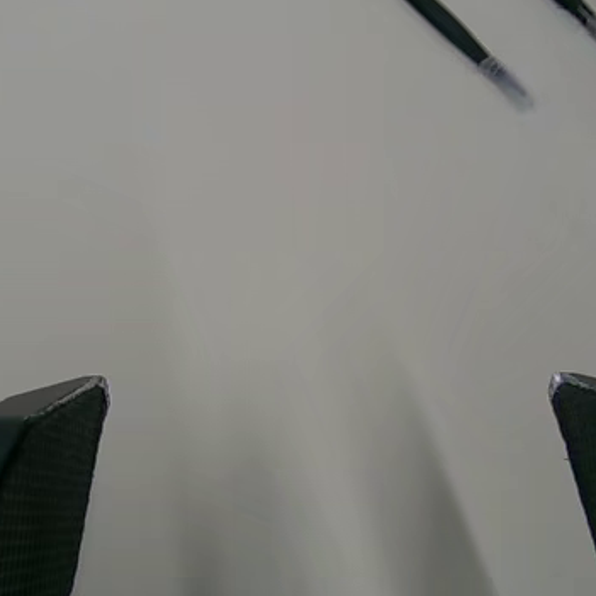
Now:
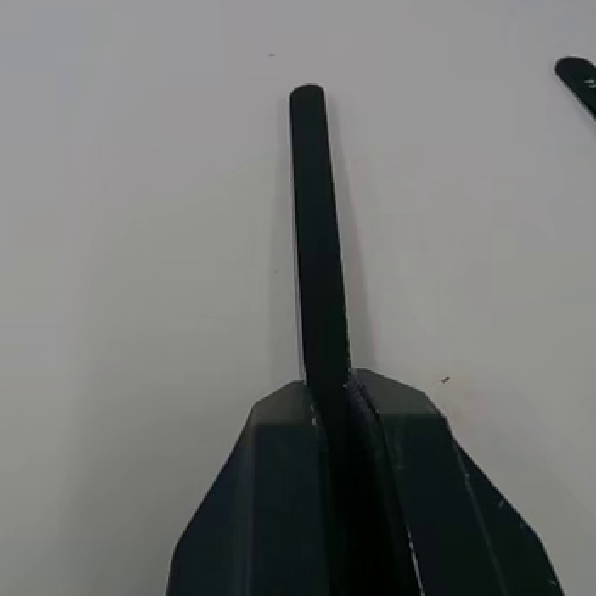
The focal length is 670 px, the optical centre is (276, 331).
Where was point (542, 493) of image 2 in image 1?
[499, 49]
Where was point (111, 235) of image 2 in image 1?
out of view
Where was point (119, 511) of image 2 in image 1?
[340, 50]
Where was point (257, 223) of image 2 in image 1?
out of view
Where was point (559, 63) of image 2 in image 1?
out of view
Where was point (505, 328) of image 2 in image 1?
[478, 7]
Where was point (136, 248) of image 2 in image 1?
out of view
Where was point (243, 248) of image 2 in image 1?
out of view
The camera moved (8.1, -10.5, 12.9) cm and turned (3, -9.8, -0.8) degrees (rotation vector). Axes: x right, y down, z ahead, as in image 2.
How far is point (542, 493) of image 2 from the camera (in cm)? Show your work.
Same point in image 1: (499, 49)
Lens distortion: small
With the camera's turn undone = (499, 49) rotated by (-3, 9.8, 0.8) degrees = (633, 74)
Shift in y = 74 - 493 = -419 px
Pixels from centre = 74 - 331 = -257 px
Depth = (focal length * move down - pixels from centre * move ahead) / shift = (670 * (-10.5) - (-257) * 12.9) / (-419) = (-7035 - (-3315.3)) / (-419) = -3719.7 / (-419) = 8.9 cm
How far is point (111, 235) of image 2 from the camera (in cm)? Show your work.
Same point in image 1: out of view, so can't triangulate
Estimated depth ≈ 12.3 cm
